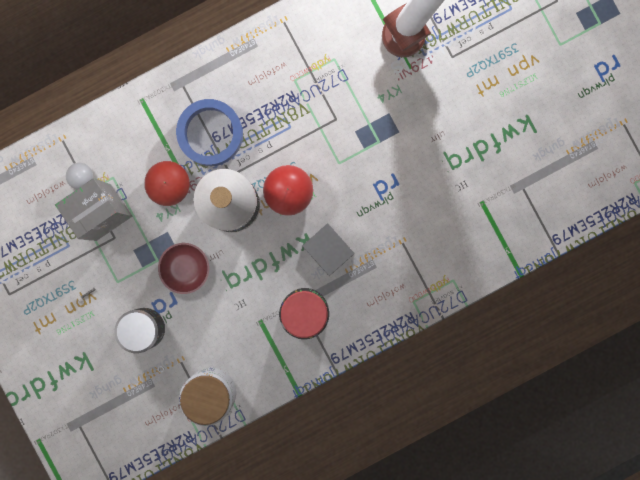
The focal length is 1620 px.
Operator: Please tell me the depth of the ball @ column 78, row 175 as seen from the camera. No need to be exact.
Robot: I'd say 2.5 metres.
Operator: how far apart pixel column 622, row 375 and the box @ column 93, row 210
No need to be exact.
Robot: Just about 1.0 metres.
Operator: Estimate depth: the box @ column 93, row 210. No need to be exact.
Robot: 2.4 metres.
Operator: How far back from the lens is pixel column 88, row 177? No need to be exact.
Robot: I'd estimate 2.5 metres.
